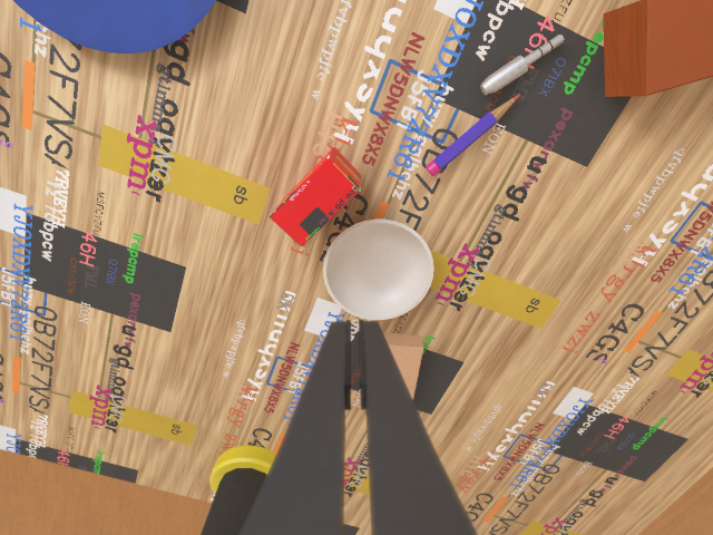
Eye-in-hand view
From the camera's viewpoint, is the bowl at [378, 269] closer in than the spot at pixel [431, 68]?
no

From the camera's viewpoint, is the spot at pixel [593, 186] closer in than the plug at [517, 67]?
no

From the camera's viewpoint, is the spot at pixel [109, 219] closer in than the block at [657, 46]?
no

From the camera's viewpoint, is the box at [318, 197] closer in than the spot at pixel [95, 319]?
yes

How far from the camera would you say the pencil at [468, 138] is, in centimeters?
29.6 cm

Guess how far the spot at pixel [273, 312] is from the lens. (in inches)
14.6 in

